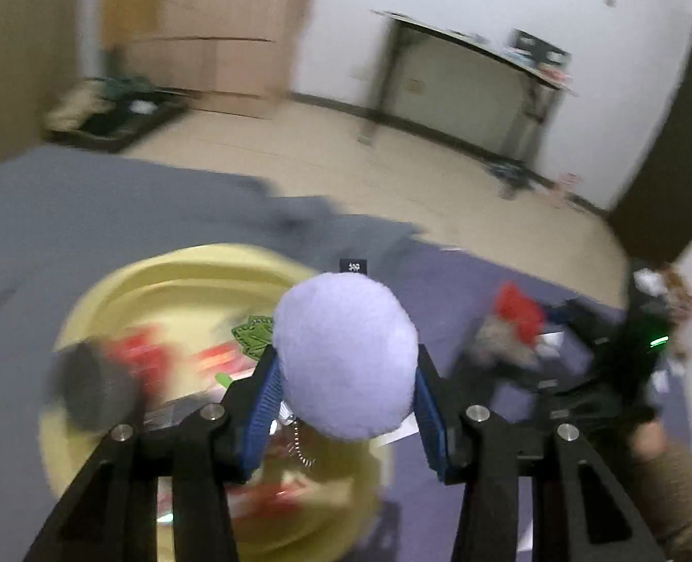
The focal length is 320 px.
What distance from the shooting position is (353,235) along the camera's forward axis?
413 mm

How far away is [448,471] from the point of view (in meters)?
0.07

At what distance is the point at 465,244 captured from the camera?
4.301 feet

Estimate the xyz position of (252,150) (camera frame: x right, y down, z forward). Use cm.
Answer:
(-46.0, -64.6, 143.3)

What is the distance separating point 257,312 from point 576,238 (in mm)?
2120

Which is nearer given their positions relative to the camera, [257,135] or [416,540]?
[416,540]

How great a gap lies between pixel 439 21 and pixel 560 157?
1.26m

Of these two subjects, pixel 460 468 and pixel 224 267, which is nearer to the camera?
pixel 460 468

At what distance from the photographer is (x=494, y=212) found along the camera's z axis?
1.55 metres

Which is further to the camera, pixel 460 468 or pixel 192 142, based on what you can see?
pixel 192 142

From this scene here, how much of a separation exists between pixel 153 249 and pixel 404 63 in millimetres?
1936

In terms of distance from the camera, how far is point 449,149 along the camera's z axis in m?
1.91

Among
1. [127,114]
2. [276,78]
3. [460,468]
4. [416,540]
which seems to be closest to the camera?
[460,468]

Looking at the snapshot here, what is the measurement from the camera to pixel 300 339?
106 mm

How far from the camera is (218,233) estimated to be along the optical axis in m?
0.38

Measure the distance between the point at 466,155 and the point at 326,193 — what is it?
118.4 centimetres

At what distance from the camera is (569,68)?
130.8cm

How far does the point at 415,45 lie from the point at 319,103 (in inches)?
30.10

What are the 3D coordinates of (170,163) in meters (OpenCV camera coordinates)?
(-0.817, -0.548, 1.250)

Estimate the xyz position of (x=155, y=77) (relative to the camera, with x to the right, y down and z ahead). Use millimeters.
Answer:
(-1196, -1286, 1434)

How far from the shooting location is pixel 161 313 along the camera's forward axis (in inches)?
10.42

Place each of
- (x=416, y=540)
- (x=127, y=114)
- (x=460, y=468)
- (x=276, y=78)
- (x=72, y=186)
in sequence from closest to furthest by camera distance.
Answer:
(x=460, y=468)
(x=416, y=540)
(x=72, y=186)
(x=127, y=114)
(x=276, y=78)

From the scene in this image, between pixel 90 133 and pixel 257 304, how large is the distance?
1658 mm
